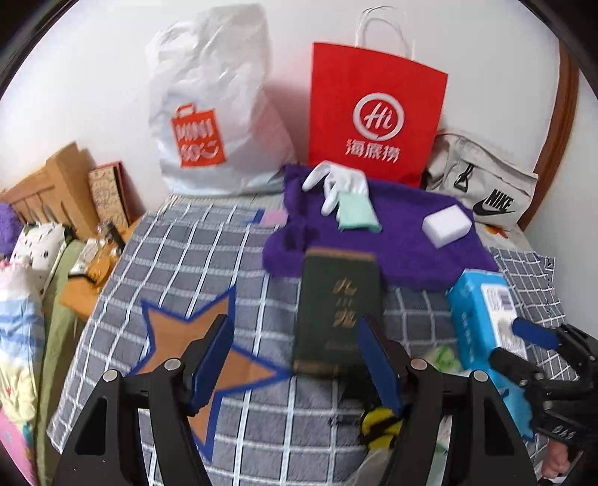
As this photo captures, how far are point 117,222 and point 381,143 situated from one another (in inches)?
30.47

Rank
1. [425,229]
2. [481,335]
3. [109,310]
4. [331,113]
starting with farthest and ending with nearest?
[425,229]
[331,113]
[109,310]
[481,335]

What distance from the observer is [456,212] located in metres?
0.325

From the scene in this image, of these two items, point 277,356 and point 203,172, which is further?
point 203,172

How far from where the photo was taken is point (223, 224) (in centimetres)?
34.3

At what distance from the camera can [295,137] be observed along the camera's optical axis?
0.425 meters

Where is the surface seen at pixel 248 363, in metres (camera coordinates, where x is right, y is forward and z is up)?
(-0.048, 0.215, -0.106)

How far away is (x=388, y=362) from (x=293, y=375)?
15.8 centimetres

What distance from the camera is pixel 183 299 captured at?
25.7 centimetres

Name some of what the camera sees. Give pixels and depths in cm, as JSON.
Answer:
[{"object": "dark green book", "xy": [338, 307], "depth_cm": 19.4}, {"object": "grey checked bedspread", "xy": [179, 247], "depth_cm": 31.1}, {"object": "purple fuzzy towel", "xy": [396, 239], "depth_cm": 33.7}]

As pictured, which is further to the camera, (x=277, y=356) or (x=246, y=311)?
(x=246, y=311)

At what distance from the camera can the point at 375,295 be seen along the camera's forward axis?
0.669 feet

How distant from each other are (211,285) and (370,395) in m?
0.224

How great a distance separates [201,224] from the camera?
0.340 meters

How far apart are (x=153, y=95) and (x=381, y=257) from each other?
1.397ft

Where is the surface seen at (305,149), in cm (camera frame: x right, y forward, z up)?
(2.1, 42.3, 22.0)

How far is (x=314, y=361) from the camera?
0.164m

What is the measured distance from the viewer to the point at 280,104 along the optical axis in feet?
1.289
